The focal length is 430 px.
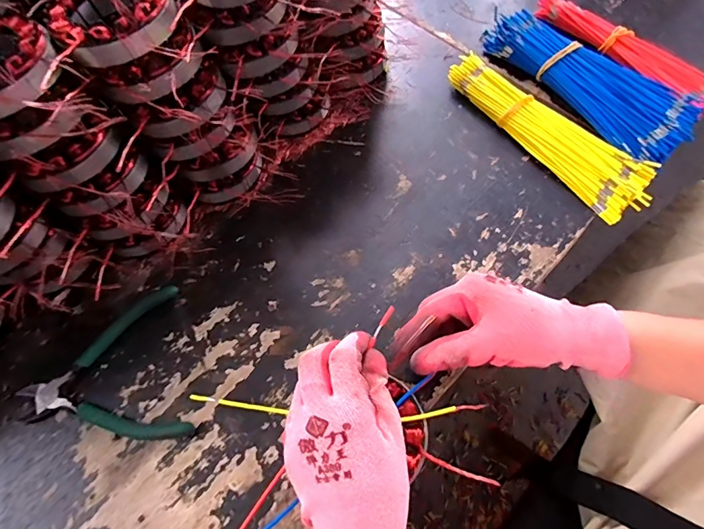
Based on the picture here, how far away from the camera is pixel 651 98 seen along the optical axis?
1.398ft

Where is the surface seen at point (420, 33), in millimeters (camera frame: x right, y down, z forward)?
(87, -295, 527)

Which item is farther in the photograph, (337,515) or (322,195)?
(322,195)

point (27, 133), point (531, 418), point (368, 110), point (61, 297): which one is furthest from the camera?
point (531, 418)

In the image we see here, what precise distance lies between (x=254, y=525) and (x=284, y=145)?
359mm

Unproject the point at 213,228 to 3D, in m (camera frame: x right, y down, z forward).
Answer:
(-0.142, -0.037, 0.440)

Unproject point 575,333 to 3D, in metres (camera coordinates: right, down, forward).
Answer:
(0.148, 0.045, 0.277)

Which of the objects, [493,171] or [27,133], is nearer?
[27,133]

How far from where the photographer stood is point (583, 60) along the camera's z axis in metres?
0.452

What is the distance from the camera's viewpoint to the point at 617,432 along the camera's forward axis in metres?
0.427

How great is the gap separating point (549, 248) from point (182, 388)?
35.2 centimetres

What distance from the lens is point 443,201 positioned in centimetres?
43.0

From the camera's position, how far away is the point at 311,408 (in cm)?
27.3

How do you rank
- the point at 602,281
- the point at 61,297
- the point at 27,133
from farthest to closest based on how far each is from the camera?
1. the point at 602,281
2. the point at 61,297
3. the point at 27,133

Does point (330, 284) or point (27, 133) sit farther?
point (330, 284)

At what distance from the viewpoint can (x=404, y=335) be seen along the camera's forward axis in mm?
328

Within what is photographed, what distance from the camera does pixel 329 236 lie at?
423mm

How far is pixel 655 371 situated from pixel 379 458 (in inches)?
7.89

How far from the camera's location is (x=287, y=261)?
41.6 centimetres

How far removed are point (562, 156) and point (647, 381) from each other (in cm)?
23.1

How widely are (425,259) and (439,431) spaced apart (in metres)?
0.572

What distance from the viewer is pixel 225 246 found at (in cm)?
42.9

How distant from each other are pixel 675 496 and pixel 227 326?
0.433 m
